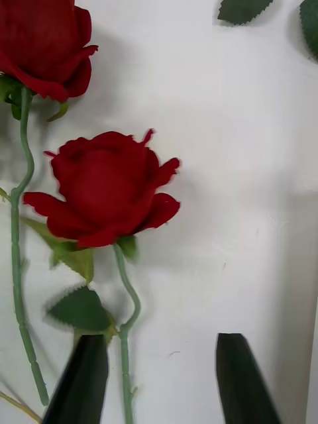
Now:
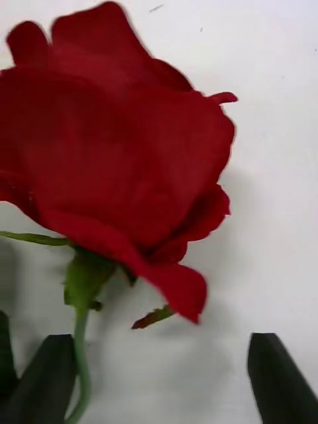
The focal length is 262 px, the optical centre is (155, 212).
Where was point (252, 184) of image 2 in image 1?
[131, 58]
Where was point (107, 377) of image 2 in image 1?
[45, 175]
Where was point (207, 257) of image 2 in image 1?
[100, 108]
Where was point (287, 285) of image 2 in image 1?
[150, 124]
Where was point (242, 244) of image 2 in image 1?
[122, 99]
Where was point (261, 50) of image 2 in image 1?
out of view
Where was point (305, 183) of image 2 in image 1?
[169, 55]
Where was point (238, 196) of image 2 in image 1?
[121, 67]
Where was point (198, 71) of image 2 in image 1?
out of view
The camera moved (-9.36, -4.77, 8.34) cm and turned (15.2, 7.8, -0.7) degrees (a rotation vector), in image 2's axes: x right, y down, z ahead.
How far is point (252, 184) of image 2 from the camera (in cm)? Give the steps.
Same point in image 1: (131, 58)
Lens distortion: small
Corrected for the turn = (131, 58) rotated by (-15.2, -7.8, 0.7) degrees = (100, 138)
Shift in x = 100 − 252 = -152 px
Pixels from centre = 100 − 155 = -55 px
Depth = (focal length × move right − pixels from centre × move ahead) / shift = (262 × (-9.36) − (-55) × 8.34) / (-152) = (-2452.32 − (-458.7)) / (-152) = -1993.62 / (-152) = 13.1 cm
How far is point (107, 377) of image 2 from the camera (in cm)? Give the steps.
Same point in image 1: (45, 175)
Lens distortion: small
Corrected for the turn = (45, 175) rotated by (-15.2, -7.8, 0.7) degrees = (1, 243)
Shift in y = 243 − 377 = -134 px
Pixels from centre = 243 − 212 = 31 px
Depth = (focal length × move down − pixels from centre × move ahead) / shift = (262 × (-4.77) − 31 × 8.34) / (-134) = (-1249.74 − 258.54) / (-134) = -1508.28 / (-134) = 11.3 cm
